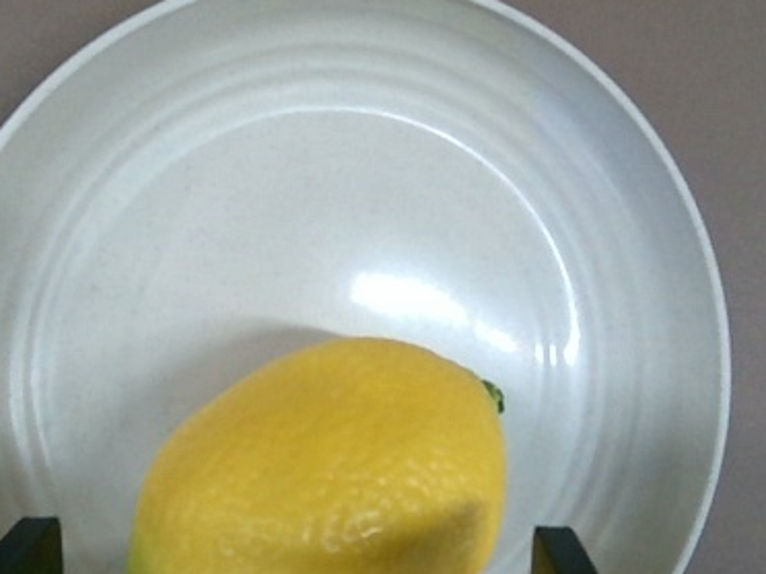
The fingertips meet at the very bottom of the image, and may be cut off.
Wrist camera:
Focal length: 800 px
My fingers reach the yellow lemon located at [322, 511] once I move 0.6 centimeters right, 1.9 centimeters up and 1.8 centimeters back.
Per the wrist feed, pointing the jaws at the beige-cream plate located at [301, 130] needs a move up.
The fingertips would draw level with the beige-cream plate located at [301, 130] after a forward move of 4.7 centimeters.
